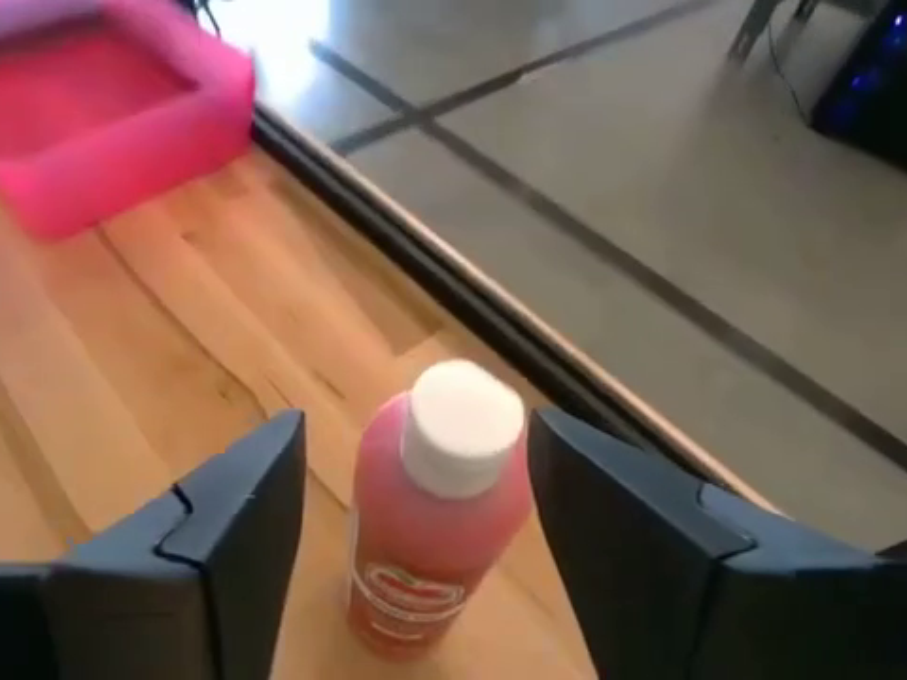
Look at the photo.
Side of the gripper the white cap at [465, 408] is on (as seen in the image): right
camera-frame move from the white cap at [465, 408] to the pink bottle at [441, 469]: 0.6 cm to the left, 1.4 cm down and 0.1 cm forward
